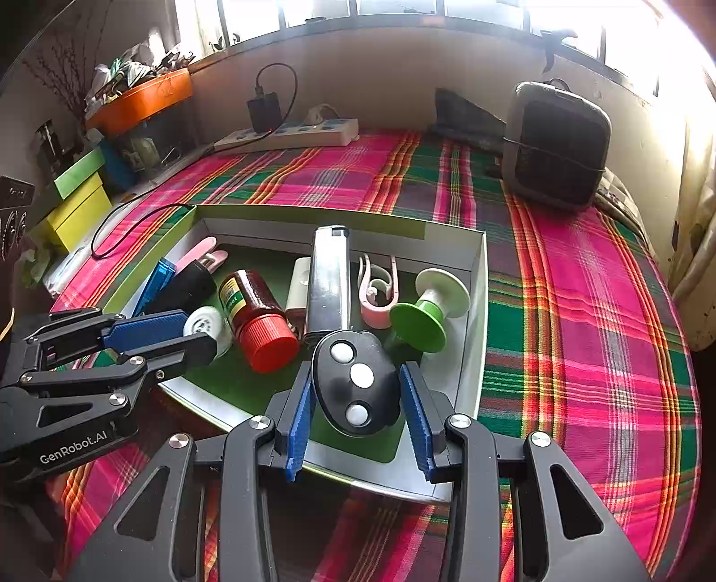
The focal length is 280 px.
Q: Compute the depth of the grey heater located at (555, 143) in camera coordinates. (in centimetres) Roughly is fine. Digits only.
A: 18
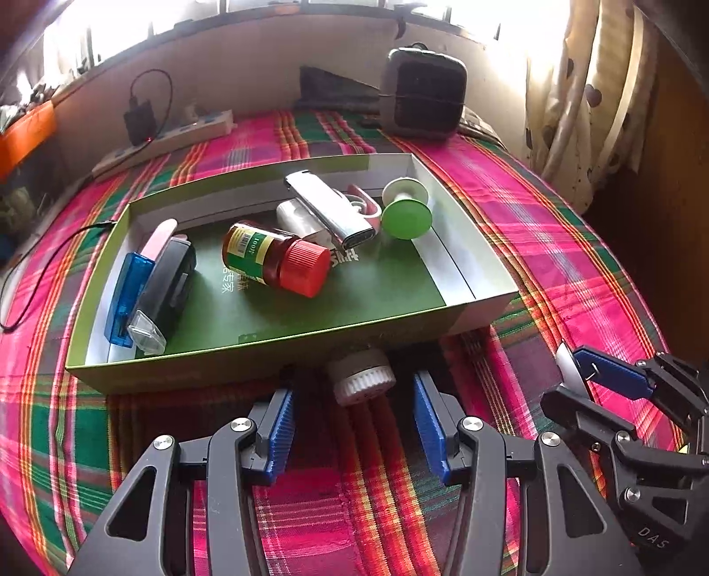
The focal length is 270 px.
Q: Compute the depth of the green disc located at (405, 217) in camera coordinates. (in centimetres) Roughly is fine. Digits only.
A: 17
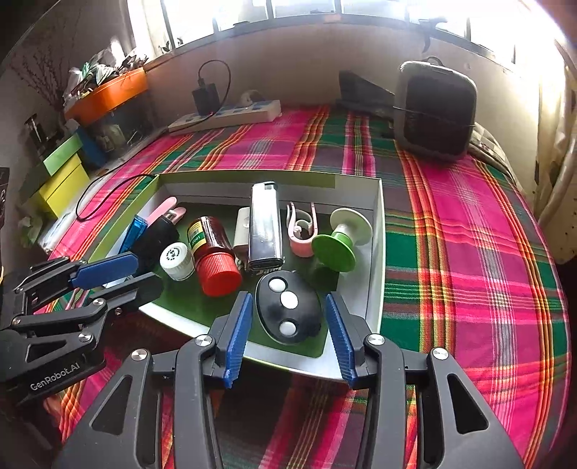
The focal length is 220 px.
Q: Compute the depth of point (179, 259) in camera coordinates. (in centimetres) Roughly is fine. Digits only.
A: 16
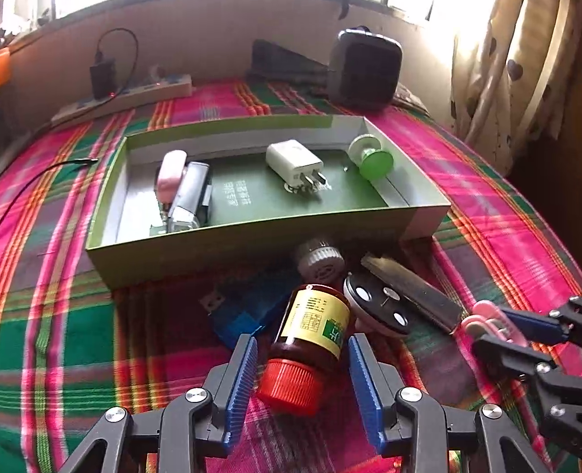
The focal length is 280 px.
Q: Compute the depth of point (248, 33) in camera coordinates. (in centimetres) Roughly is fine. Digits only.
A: 44
